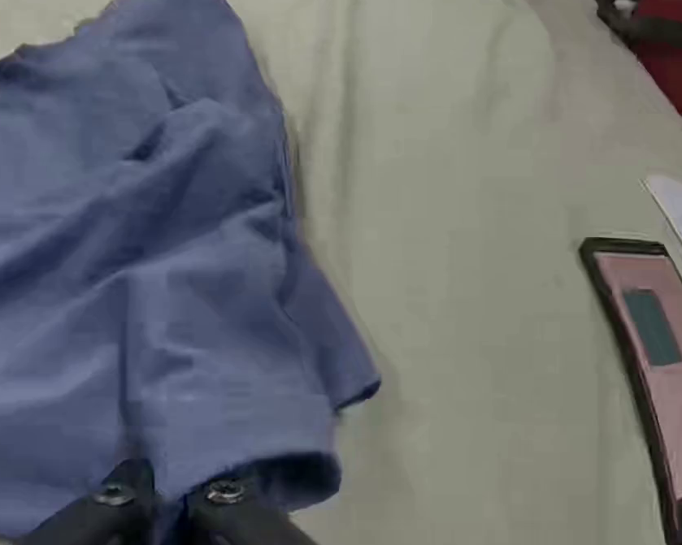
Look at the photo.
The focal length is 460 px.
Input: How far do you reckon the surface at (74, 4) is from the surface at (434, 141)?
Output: 0.402 metres
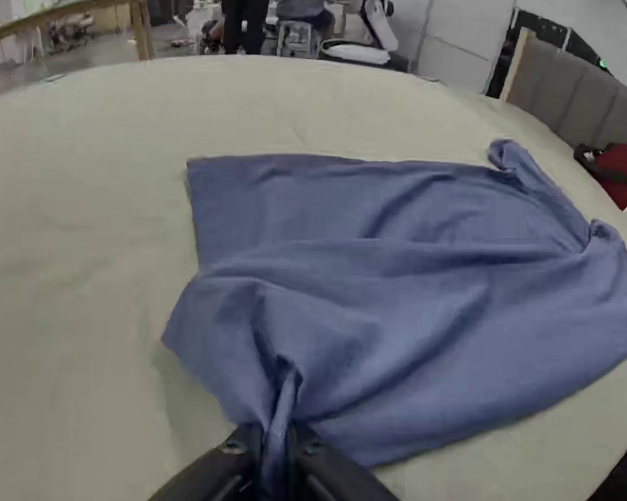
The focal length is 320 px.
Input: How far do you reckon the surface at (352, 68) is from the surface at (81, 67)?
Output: 4.183 metres
